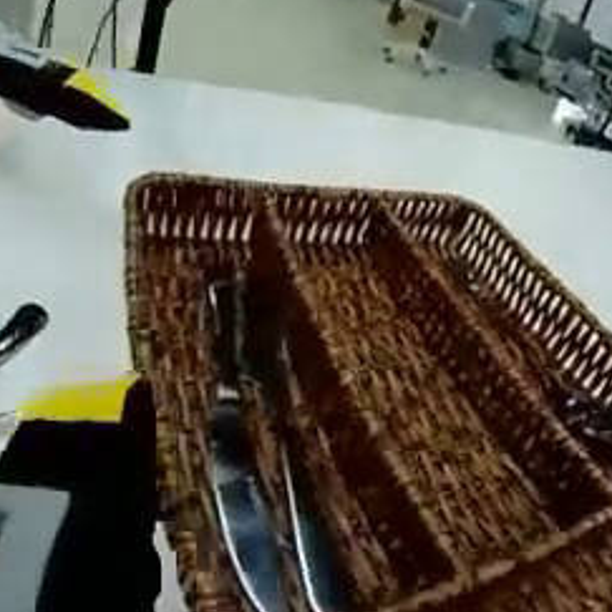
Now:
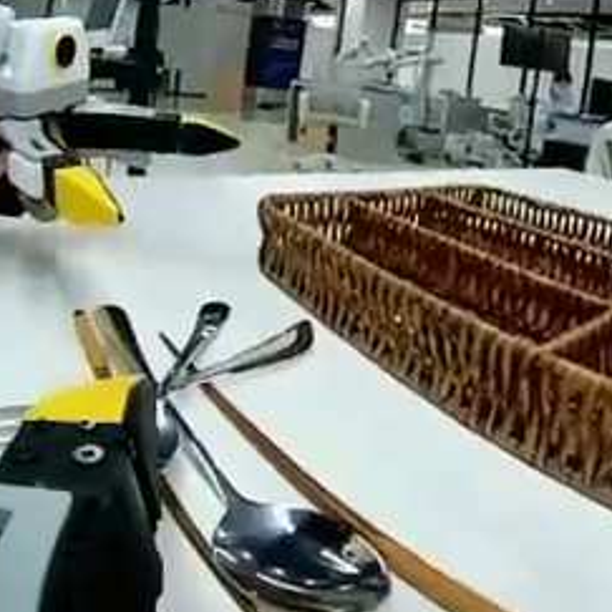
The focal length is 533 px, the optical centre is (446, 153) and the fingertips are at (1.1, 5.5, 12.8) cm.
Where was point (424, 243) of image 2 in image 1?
[295, 315]
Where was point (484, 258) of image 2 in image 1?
[346, 386]
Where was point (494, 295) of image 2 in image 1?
[333, 464]
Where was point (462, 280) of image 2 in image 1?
[311, 406]
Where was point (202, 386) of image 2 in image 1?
out of view
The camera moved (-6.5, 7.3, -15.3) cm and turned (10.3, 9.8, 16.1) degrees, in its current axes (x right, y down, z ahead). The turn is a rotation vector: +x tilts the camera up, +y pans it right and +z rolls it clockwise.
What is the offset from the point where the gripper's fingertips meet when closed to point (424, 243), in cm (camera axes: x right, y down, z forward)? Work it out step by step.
In image 1: (295, 315)
Lens distortion: large, but it mostly cancels out here
Without the rotation = (295, 315) rotated by (-10.3, -9.8, -16.1) degrees = (248, 496)
Parallax in y = 496 - 243 = 253 px
Pixels from centre = 496 - 153 = 343 px
Depth = (focal length × move down - pixels from centre × move ahead) / parallax = (533 × 7.3 - 343 × (-15.3)) / 253 = (3890.9 - (-5247.9)) / 253 = 9138.8 / 253 = 36.1 cm
Right of the camera = (x - centre x) × depth / focal length = (424 - 446) × 36.1 / 533 = -1.5 cm
Down from the camera = (y - centre y) × depth / focal length = (243 - 153) × 36.1 / 533 = 6.1 cm
From the fingertips = (right, down, depth) - fingertips = (-1.5, 6.1, 36.1) - (1.1, 5.5, 12.8) = (-2.6, 0.6, 23.3) cm
If I closed now, would that point be between the fingertips? no
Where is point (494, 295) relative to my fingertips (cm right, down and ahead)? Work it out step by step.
In image 1: (333, 464)
Lens distortion: large, but it mostly cancels out here
Without the rotation = (333, 464) rotated by (-10.3, -9.8, -16.1) degrees = (336, 664)
Parallax in y = 664 - 295 = 369 px
Pixels from centre = 664 - 153 = 511 px
Depth = (focal length × move down - pixels from centre × move ahead) / parallax = (533 × 7.3 - 511 × (-15.3)) / 369 = (3890.9 - (-7818.3)) / 369 = 11709.2 / 369 = 31.7 cm
Right of the camera ≈ 2.9 cm
Down from the camera ≈ 8.7 cm
From the fingertips = (right, down, depth) - fingertips = (2.9, 8.7, 31.7) - (1.1, 5.5, 12.8) = (1.8, 3.2, 18.9) cm
If I closed now, would that point be between the fingertips? no
